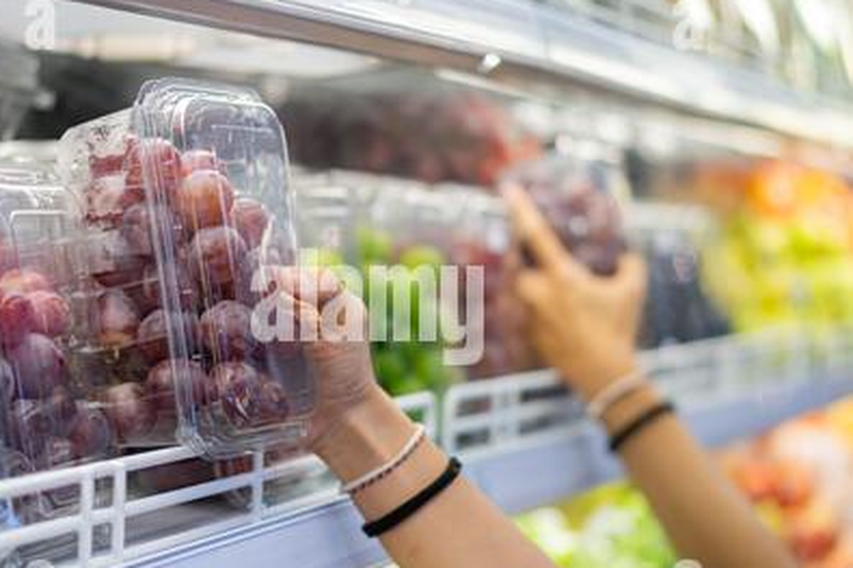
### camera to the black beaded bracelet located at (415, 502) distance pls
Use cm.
Maybe 89.5 centimetres.

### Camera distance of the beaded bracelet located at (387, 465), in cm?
89.1 centimetres.

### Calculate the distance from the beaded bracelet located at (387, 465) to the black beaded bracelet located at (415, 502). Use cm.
2.4 centimetres or so.

